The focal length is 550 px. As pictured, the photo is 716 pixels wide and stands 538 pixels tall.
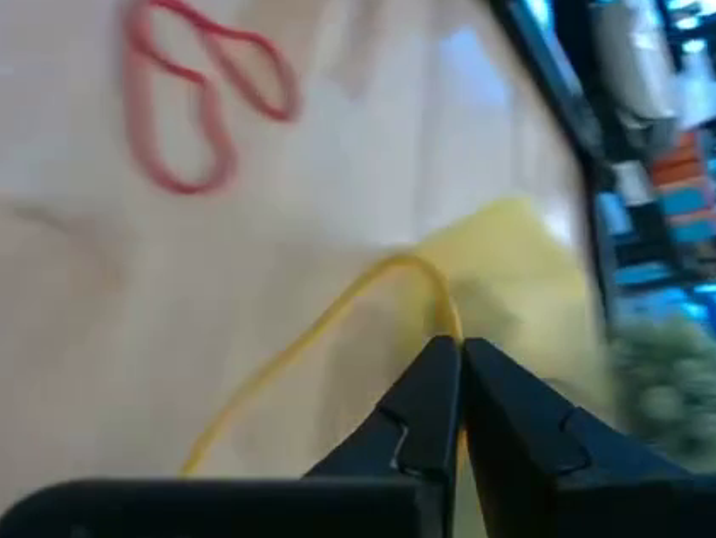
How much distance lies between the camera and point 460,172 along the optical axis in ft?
1.248

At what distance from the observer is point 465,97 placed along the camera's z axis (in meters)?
0.424

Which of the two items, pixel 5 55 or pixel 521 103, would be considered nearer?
pixel 5 55

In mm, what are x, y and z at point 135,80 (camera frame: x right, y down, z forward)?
(-71, -61, 188)

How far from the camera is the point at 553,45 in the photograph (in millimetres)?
648

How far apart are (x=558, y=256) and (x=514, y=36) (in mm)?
352

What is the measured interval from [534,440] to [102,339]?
0.129 meters

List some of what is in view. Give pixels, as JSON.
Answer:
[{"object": "yellow band", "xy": [317, 334]}]

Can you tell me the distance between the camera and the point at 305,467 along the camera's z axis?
20.5cm

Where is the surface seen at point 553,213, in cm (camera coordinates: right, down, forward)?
(19.8, -5.6, 54.4)

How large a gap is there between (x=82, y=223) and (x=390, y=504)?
152mm

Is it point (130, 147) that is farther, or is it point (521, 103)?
point (521, 103)

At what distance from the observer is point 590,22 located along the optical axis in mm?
1161

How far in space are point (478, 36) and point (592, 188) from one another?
287 mm

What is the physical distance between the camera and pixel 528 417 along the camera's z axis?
71 mm

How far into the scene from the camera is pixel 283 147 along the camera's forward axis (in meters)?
0.238

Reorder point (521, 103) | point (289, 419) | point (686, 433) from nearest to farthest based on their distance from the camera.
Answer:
point (289, 419) → point (686, 433) → point (521, 103)

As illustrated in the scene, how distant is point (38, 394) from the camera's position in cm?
14.3
